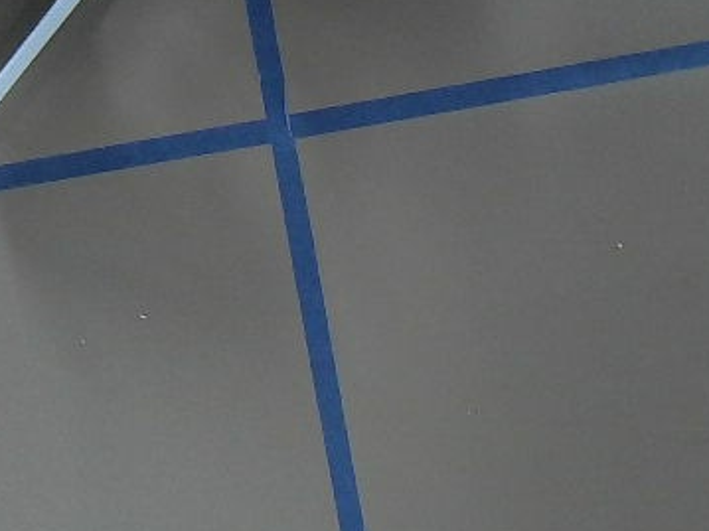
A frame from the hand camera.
Input: Would point <87, 514> be more than 10cm from the camera in this shot?
Output: yes
Input: Would point <72, 431> be more than 20cm from the camera in this shot?
Output: yes
Input: Would point <623, 149> be more than 76cm from the camera in this shot?
Output: no
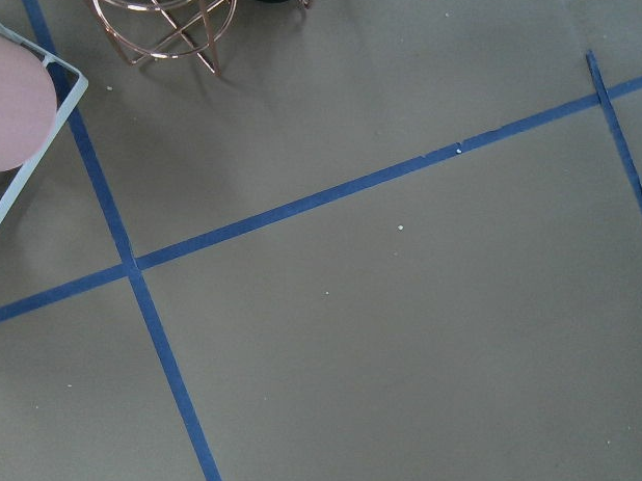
Input: Would point <588, 17> be more than 16cm from the camera in this shot?
Output: yes
Input: Would point <489, 168> be more than 21cm from the camera in this shot?
Output: yes
Input: Would point <515, 90> be more than 100cm from the camera in this shot?
Output: no
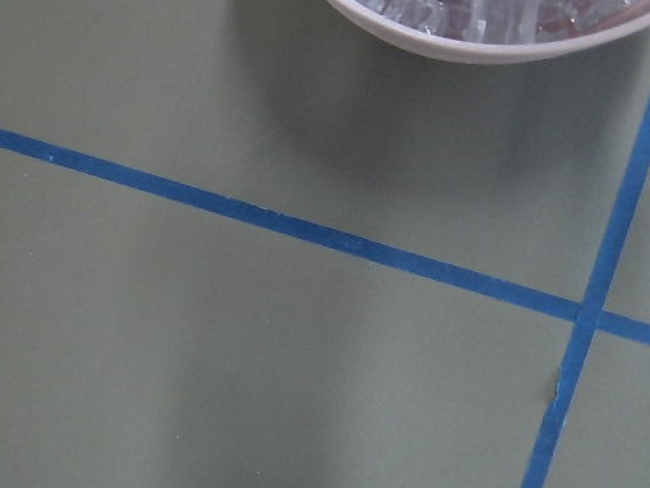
Input: Would point <649, 60> be more than 20cm from the camera in this shot?
Output: yes
Input: Would point <383, 201> be more than 10cm from the camera in this shot?
Output: yes
Input: Would point <535, 293> be more than 20cm from the camera in this shot?
Output: yes
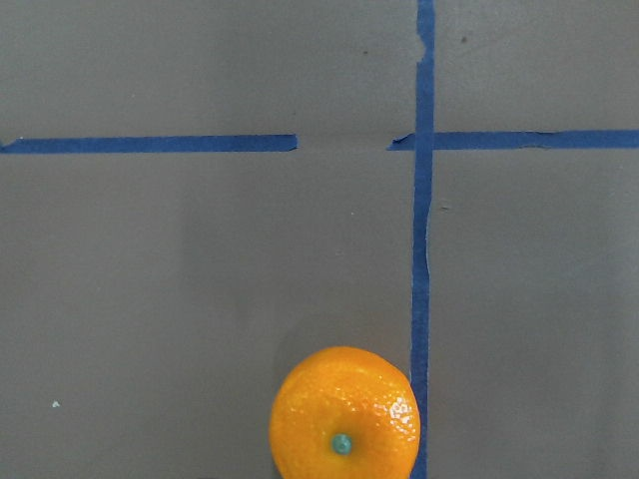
Input: Would point <211, 333> be more than 20cm from the camera in this shot?
Output: yes
Input: Would point <75, 259> be more than 20cm from the camera in this shot?
Output: yes
Input: Would point <355, 272> be more than 12cm from the camera in this shot?
Output: yes
